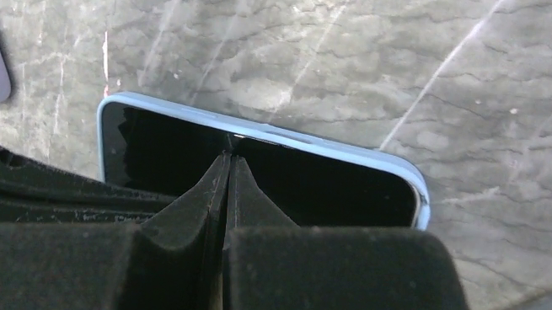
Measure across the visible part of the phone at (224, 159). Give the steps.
Physical size ≈ 15.2 cm
Edge pixels: (98, 132), (429, 205)
Size in the image = √((429 − 98)² + (205 − 132)²) = 339 px
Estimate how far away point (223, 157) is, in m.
0.141
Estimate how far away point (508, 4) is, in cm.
10.8
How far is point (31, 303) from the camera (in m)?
0.029
